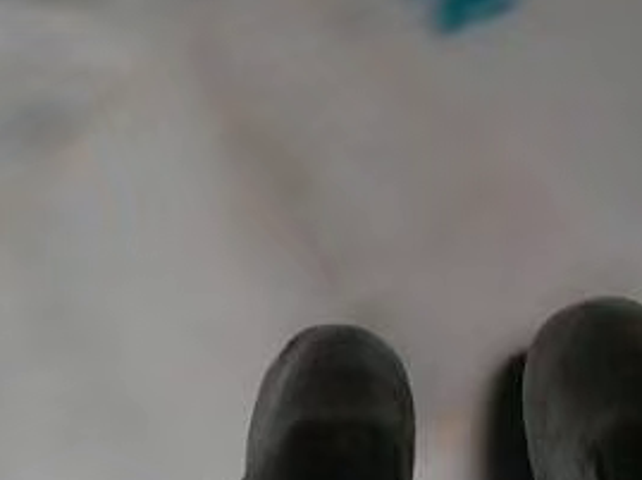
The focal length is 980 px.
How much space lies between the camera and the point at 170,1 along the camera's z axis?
0.649 meters

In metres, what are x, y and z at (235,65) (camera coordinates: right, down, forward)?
(-0.053, -0.109, 0.640)

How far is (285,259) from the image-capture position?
62.9 centimetres

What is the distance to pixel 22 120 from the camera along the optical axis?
65.5cm

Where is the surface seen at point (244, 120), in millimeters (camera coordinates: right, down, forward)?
(-47, -74, 637)

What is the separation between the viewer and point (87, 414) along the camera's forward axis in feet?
2.077

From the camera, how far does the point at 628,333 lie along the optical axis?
0.088 meters

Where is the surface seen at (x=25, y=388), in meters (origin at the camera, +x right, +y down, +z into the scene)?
(-0.190, 0.097, 0.639)

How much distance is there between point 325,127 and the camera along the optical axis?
0.631 m

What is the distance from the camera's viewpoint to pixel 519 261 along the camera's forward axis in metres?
0.614

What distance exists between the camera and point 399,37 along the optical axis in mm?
629

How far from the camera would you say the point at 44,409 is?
0.636m
